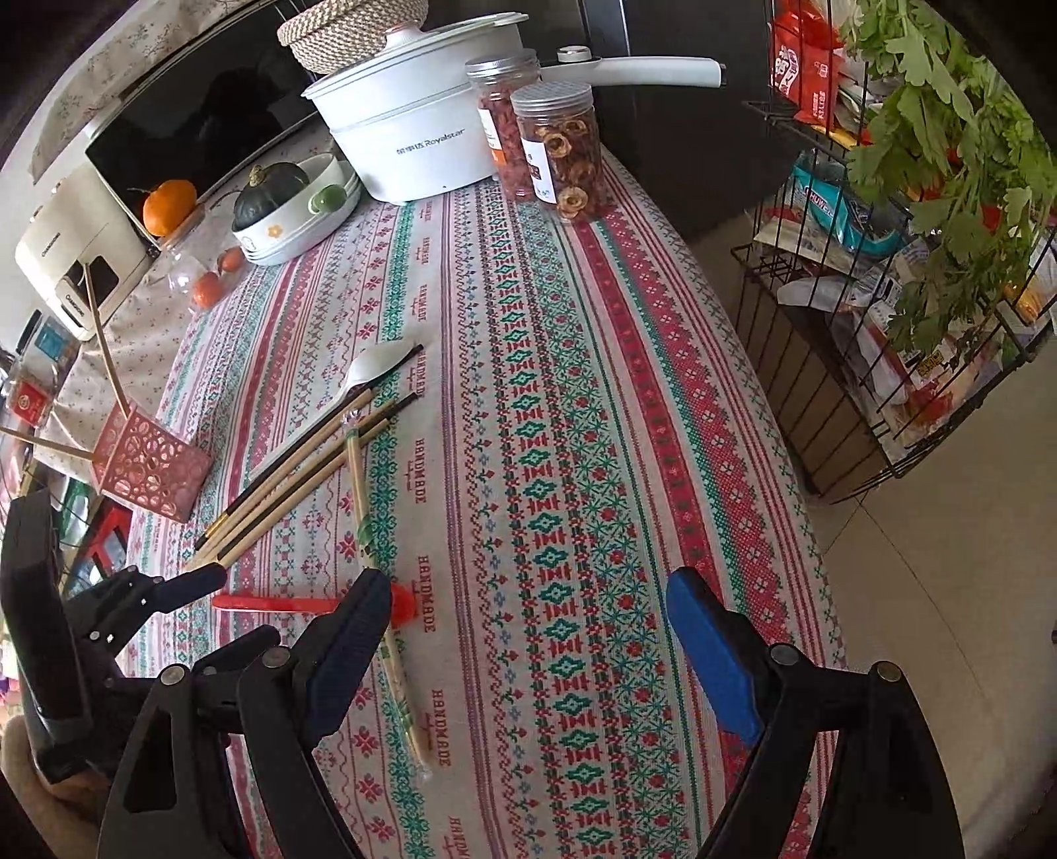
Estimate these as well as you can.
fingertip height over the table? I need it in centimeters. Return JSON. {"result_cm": 5.8}
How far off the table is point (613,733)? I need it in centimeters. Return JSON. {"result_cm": 0.0}
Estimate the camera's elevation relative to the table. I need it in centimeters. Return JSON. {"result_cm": 18.7}
